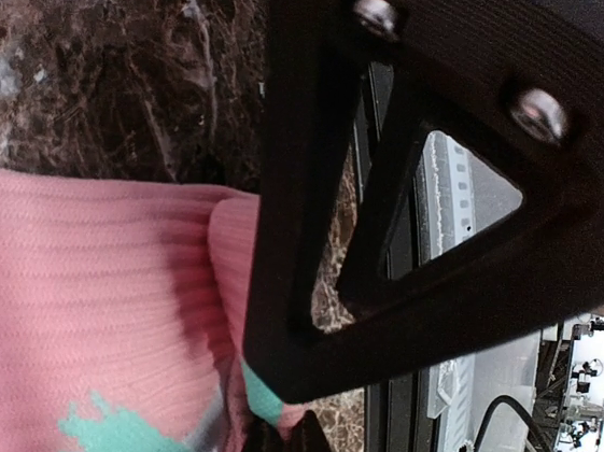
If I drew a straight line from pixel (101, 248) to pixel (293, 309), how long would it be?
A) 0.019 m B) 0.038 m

B

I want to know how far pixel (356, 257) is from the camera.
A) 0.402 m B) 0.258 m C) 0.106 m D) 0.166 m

C

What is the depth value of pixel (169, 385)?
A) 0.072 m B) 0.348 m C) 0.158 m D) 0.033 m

A

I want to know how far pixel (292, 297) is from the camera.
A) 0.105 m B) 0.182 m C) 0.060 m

C

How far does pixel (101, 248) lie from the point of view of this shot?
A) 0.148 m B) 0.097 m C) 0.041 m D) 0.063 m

D

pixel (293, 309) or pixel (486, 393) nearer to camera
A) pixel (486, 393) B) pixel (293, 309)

B

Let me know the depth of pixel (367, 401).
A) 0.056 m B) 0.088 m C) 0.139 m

C

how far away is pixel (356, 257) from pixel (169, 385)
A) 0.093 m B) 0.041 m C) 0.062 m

C

